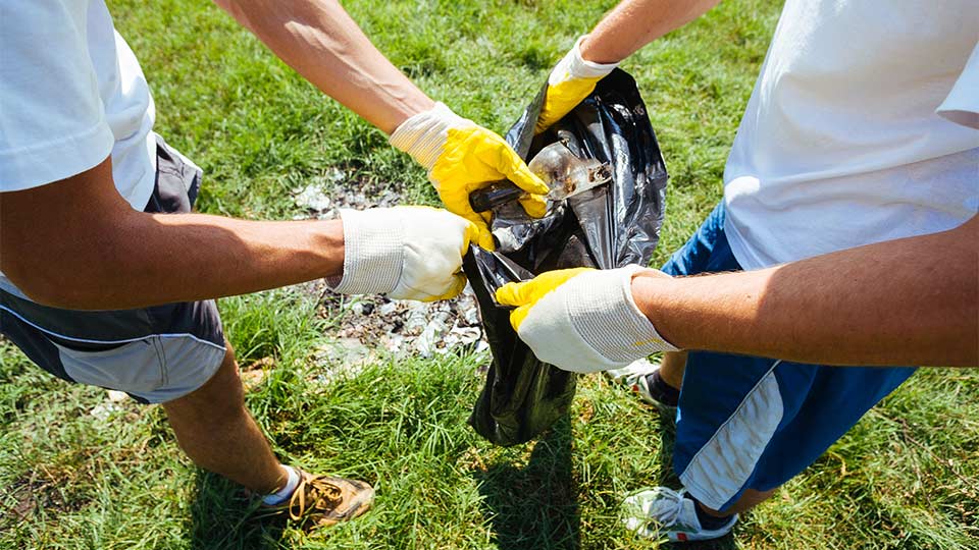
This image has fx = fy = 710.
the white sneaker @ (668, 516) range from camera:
56.9 inches
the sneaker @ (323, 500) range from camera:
57.4 inches
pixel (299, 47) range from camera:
48.7 inches
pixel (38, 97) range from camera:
30.7 inches
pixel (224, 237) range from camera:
36.9 inches
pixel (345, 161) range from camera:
81.3 inches
